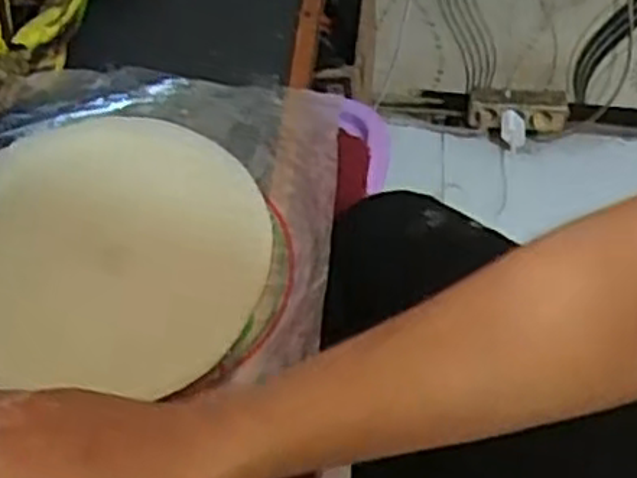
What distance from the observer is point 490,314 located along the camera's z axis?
393 millimetres

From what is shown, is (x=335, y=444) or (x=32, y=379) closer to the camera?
(x=335, y=444)

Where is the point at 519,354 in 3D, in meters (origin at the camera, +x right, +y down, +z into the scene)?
(0.089, 0.051, 0.398)

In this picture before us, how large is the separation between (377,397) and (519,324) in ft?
0.230

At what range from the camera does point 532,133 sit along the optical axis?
142.7 cm

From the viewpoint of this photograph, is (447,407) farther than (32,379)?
No

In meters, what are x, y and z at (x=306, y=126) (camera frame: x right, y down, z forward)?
(-0.008, -0.080, 0.637)

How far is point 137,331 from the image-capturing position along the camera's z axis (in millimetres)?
561

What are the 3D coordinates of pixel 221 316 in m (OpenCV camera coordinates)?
(-0.060, 0.048, 0.565)

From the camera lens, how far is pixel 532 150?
1.434 m

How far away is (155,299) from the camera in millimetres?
571

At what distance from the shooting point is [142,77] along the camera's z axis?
652mm

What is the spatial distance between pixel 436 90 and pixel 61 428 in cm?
110.5

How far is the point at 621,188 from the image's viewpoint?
1428 mm

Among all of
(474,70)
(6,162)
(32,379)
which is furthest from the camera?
(474,70)

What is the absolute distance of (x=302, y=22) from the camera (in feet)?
2.381

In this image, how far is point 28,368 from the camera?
0.533m

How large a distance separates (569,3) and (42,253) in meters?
0.936

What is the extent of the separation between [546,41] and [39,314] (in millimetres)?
992

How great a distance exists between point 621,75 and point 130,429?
1168 millimetres

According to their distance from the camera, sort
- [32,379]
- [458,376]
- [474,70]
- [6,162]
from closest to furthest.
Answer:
[458,376], [32,379], [6,162], [474,70]

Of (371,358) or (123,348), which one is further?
(123,348)

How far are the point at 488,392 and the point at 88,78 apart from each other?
0.366 metres
